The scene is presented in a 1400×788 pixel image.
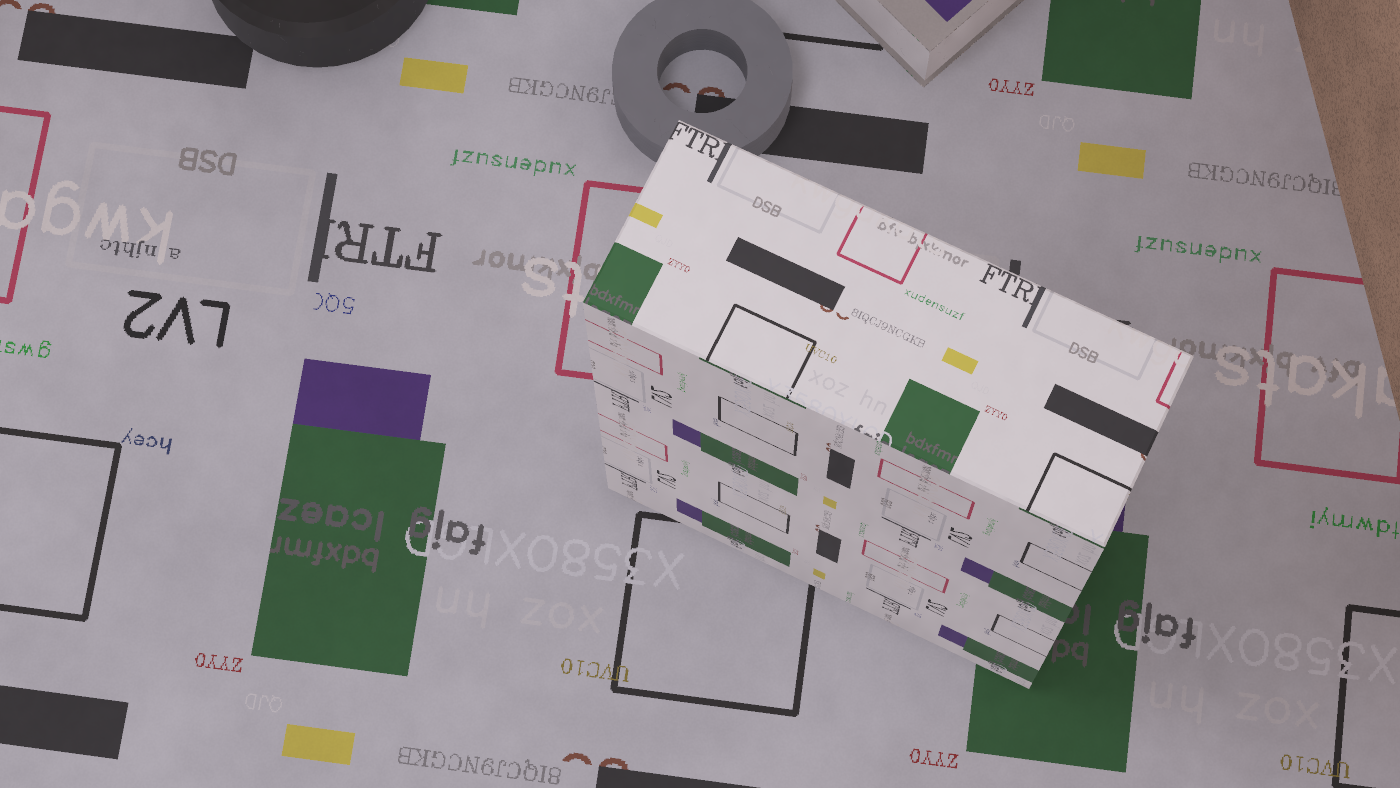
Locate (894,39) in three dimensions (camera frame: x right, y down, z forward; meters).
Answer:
(0.069, -0.127, 1.082)

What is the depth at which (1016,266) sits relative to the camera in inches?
42.08

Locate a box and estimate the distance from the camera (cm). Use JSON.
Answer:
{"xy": [867, 402], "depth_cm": 83.7}

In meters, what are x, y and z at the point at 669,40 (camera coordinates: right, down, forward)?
(-0.011, -0.125, 1.073)

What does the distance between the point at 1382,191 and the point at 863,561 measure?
22.2 cm

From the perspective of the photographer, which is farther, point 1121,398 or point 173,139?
point 173,139

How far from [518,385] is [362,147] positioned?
10.5 centimetres

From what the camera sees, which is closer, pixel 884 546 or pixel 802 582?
pixel 884 546

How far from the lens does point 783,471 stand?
0.914 meters

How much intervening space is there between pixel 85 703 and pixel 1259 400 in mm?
416

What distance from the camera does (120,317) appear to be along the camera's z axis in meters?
1.065

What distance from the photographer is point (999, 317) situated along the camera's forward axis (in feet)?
2.769

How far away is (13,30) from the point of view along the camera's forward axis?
1.096m

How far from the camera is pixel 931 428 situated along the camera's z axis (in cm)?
83.5

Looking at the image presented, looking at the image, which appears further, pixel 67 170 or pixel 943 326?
pixel 67 170

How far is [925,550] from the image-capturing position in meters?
0.921

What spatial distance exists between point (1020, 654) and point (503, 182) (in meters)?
0.254

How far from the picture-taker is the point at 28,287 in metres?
1.068
